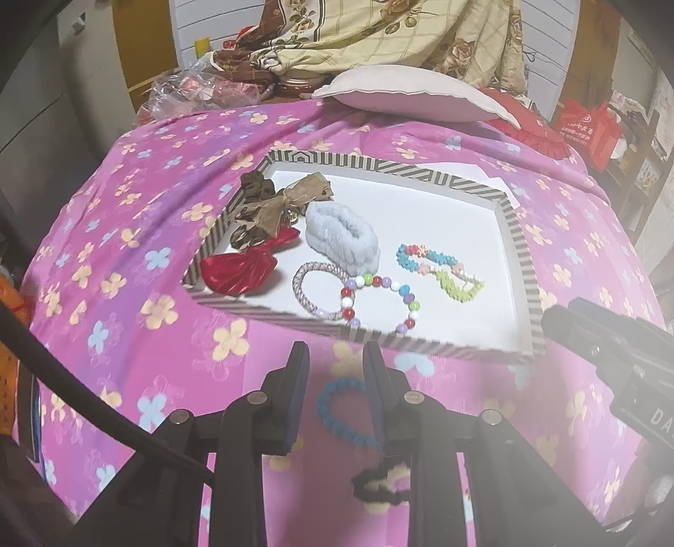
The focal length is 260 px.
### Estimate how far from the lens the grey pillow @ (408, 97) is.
I'd estimate 36.6cm.

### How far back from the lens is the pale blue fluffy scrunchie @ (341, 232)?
Close to 21.9cm.

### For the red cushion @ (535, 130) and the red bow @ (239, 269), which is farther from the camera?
The red cushion, it's more distant.

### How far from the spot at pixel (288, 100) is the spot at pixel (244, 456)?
Close to 85.1cm.

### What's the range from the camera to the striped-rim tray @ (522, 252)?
It's 23.6cm away.

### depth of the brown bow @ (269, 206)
23.6cm.

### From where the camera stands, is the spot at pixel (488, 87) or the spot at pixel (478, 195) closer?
I'd say the spot at pixel (478, 195).

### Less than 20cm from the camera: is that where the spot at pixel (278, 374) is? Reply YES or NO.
YES

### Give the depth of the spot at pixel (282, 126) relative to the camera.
40.6cm, roughly.

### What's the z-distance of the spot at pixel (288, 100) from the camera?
Depth: 64.0cm.

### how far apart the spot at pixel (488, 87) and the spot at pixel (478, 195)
Approximately 80.1cm.

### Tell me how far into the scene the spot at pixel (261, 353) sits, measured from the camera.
Looks like 20.8cm.

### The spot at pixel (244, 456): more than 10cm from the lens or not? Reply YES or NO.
NO

